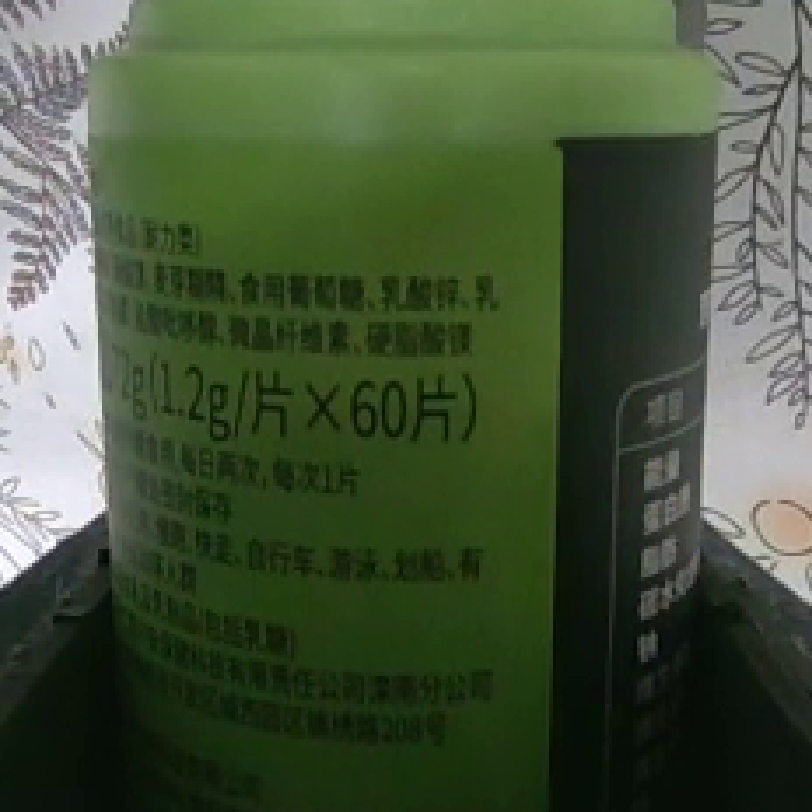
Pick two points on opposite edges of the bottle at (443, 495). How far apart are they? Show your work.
True size ≈ 4.4 cm
Endpoints: (110, 495), (698, 495)
Size in the image = 698 - 110 = 588 px
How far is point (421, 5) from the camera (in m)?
0.088
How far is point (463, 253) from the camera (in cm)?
8.8
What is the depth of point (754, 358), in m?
0.167
